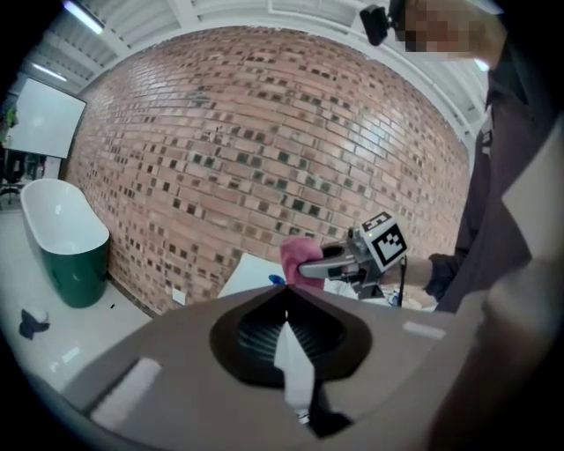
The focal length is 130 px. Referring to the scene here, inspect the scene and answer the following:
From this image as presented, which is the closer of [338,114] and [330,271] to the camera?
[330,271]

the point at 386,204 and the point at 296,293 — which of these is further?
the point at 386,204

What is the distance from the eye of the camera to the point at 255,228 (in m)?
0.588

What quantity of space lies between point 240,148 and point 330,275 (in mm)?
611

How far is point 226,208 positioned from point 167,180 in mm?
381

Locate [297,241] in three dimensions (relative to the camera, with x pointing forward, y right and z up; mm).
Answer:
(233, 24, -35)

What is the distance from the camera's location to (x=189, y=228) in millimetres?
578

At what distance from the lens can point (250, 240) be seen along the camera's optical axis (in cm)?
59.4

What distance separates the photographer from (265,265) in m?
0.583

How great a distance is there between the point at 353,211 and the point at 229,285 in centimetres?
60.9

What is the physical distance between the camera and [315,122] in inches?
21.39

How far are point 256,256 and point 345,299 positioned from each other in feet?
1.864

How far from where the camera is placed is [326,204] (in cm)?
58.8

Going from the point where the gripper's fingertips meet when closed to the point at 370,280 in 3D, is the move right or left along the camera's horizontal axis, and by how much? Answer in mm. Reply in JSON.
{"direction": "right", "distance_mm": 134}

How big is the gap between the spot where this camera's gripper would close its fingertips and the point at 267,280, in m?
0.461

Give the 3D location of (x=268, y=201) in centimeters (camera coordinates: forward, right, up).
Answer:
(57.6, -6.8, 9.3)

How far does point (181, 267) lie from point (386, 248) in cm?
86.1

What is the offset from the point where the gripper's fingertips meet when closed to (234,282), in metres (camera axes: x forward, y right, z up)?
(0.307, -0.175, -0.152)

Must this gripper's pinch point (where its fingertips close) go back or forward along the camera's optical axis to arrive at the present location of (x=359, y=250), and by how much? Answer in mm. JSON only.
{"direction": "forward", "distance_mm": 92}

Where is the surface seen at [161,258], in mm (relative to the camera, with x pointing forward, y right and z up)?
(593, -703, -209)

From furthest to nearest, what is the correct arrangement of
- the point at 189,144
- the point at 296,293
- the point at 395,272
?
the point at 189,144
the point at 395,272
the point at 296,293

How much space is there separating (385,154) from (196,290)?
50.64 inches

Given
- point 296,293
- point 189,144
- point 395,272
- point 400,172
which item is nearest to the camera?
point 296,293

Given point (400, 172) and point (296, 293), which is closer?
point (296, 293)

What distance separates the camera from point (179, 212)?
56.7cm

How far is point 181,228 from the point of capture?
22.71 inches

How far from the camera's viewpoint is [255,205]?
576 mm
